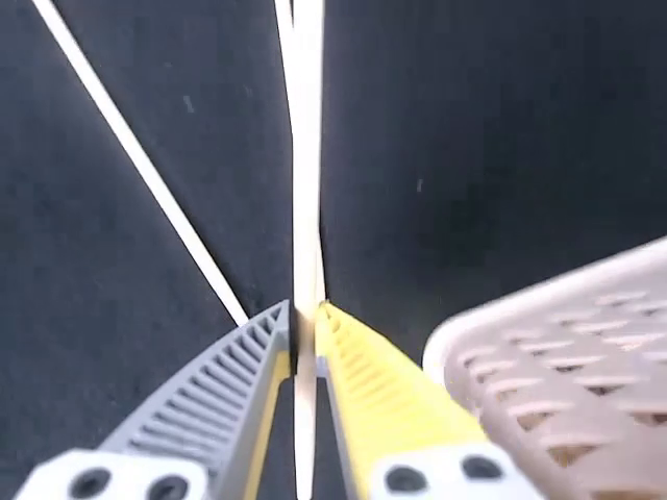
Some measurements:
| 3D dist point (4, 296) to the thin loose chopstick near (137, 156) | 82 mm |
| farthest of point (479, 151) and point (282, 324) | Point (479, 151) |
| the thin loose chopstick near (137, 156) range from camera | 198 mm |
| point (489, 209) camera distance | 189 mm |
